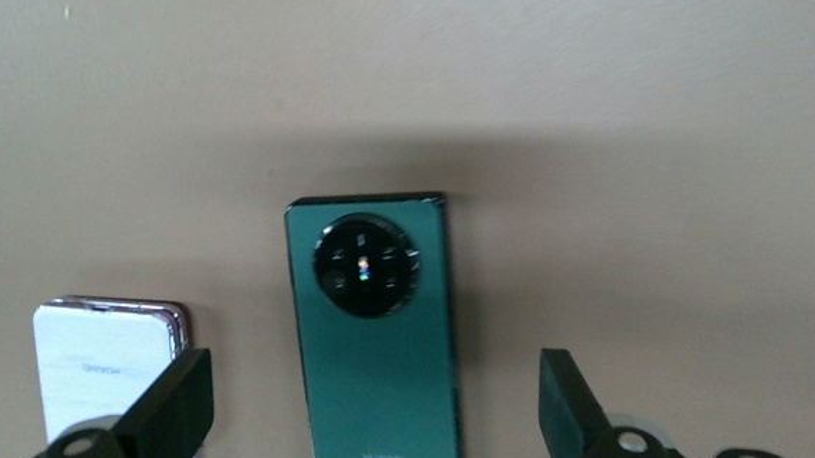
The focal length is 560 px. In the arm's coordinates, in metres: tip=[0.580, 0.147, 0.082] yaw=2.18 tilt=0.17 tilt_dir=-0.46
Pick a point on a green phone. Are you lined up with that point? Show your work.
Green phone: at (373, 354)
Going straight down, the gripper lands at: (414, 267)
Gap right in the picture ≈ -0.019 m
Gap up in the picture ≈ -0.043 m
Picture right, in the arm's axes = (cos(yaw), sin(yaw)) = (cos(2.18), sin(2.18)) = (-0.572, 0.820)
Picture up, in the arm's axes = (-sin(yaw), cos(yaw)) = (-0.820, -0.572)
Move = gap right × picture right + gap up × picture up = -0.019 × (-0.572, 0.820) + (-0.043) × (-0.820, -0.572) = (0.046, 0.009) m
Goal = tip + move = (0.580, 0.147) + (0.046, 0.009) = (0.626, 0.156) m
Length of the move = √(0.046² + 0.009²) = 0.047 m
Lined up (within 0.02 m)? 0.047 ≥ 0.02, so no
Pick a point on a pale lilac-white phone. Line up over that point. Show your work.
Pale lilac-white phone: at (106, 359)
Going straight down, the gripper lands at: (414, 267)
Gap right in the picture ≈ -0.148 m
Gap up in the picture ≈ -0.051 m
Picture right, in the arm's axes = (cos(yaw), sin(yaw)) = (cos(2.18), sin(2.18)) = (-0.572, 0.820)
Picture up, in the arm's axes = (-sin(yaw), cos(yaw)) = (-0.820, -0.572)
Move = gap right × picture right + gap up × picture up = -0.148 × (-0.572, 0.820) + (-0.051) × (-0.820, -0.572) = (0.126, -0.092) m
Goal = tip + move = (0.580, 0.147) + (0.126, -0.092) = (0.706, 0.055) m
Length of the move = √(0.126² + (-0.092)²) = 0.156 m
Already lined up (within 0.02 m)? 0.156 ≥ 0.02, so no
